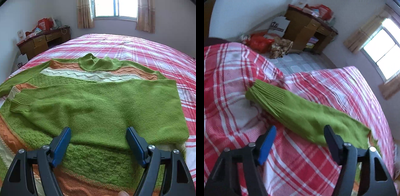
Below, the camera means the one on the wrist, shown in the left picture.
- Which one is closer to the lens, the wooden desk @ (42,42) or the green knitted sweater @ (97,105), in this image?
= green knitted sweater
- Find which of point (113,168) and the ribbed cuff @ (21,100) lies farther from the camera.
= ribbed cuff @ (21,100)
- Checking: how far is point (124,144) from my camera right now (metres)? Number only.
= 0.094
- Depth difference? point (47,42) vs. point (121,121). (in metres) Number only.
= 1.293
- Determine the distance from the wooden desk @ (42,42) to the ribbed cuff @ (21,100). (in metres) Number only.
= 1.617
